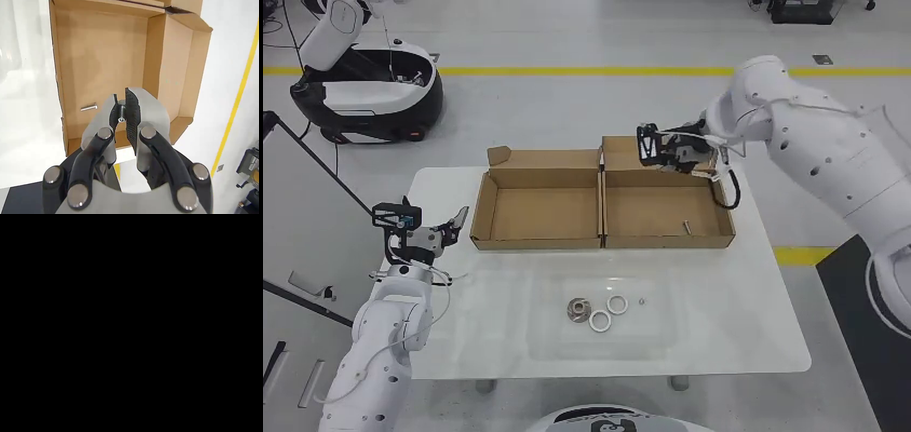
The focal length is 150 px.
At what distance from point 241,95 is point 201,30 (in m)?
1.669

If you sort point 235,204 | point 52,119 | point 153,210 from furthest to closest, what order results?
point 235,204, point 52,119, point 153,210

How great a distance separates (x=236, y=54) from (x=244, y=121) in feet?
3.266

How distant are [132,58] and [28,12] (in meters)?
0.224

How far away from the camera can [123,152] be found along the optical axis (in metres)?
0.468

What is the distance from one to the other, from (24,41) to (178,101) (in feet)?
1.480

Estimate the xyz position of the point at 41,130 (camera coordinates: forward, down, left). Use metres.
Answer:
(0.357, 0.055, 0.213)

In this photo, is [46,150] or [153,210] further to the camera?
[46,150]

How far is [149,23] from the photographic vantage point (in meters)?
0.330

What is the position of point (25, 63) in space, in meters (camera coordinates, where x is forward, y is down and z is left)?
(0.291, -0.088, 0.212)

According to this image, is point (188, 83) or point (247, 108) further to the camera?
point (247, 108)

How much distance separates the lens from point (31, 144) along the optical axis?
36.3 centimetres

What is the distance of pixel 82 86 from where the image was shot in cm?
34.2

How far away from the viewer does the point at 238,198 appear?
2961 millimetres

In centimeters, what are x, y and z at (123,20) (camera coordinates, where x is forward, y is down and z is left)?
(31.5, -19.5, 1.7)

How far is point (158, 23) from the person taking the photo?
0.304m

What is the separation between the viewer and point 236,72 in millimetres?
1470

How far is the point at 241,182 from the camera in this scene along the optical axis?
263.5 centimetres

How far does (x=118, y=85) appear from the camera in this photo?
0.373 metres

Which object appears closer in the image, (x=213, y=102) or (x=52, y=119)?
(x=52, y=119)

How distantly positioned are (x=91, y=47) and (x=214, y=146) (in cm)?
206.4

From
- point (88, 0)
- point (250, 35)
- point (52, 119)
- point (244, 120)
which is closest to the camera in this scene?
point (88, 0)

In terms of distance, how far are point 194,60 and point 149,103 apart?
1.447 feet
